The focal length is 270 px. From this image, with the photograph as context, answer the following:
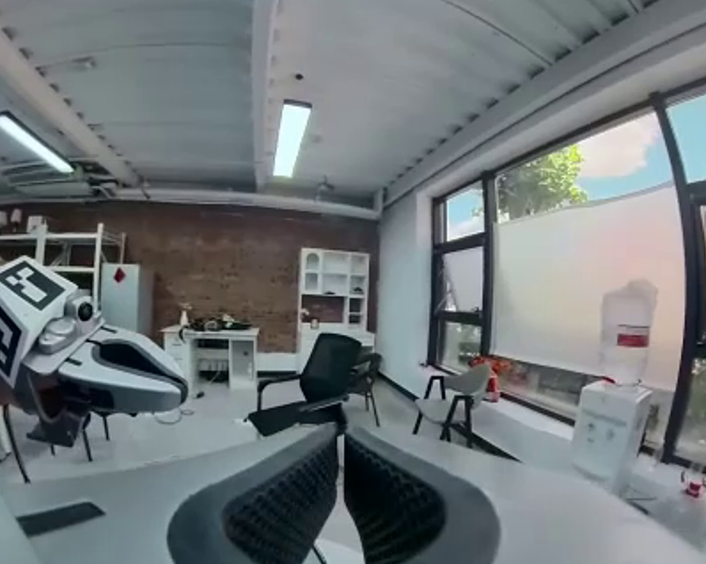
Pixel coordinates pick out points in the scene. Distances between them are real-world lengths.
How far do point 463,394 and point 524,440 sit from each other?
65.7 centimetres

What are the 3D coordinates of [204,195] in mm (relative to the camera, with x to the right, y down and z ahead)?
(-2150, -1276, 3506)

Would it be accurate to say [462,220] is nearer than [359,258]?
Yes

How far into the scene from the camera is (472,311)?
3.124 meters

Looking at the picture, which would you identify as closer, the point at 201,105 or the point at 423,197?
the point at 201,105

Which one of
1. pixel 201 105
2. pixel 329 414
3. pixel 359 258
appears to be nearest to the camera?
pixel 329 414

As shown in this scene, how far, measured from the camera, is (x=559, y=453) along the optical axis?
4.803 ft

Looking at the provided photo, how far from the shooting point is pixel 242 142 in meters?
2.924

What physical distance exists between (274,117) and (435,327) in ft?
10.843

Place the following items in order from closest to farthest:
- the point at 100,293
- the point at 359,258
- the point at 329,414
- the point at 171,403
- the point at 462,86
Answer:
the point at 171,403 < the point at 329,414 < the point at 462,86 < the point at 100,293 < the point at 359,258

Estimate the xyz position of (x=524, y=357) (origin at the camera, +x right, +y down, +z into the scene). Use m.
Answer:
(1.689, 0.727, 2.344)

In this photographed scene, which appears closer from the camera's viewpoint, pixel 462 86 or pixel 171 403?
pixel 171 403

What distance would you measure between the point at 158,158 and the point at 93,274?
2073 millimetres

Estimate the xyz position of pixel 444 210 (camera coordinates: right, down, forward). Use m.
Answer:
(1.312, -1.032, 3.700)

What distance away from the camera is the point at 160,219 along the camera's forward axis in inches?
141.36

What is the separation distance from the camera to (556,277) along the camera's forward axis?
6.818 feet

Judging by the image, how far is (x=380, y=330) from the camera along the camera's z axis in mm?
4564

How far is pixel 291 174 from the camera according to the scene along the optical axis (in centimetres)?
301.0

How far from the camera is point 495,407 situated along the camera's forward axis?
2.201 meters

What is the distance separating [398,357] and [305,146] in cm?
321.4

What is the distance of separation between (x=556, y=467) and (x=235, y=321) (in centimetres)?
394.9

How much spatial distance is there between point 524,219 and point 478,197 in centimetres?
78.6

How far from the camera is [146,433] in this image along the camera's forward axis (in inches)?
74.01
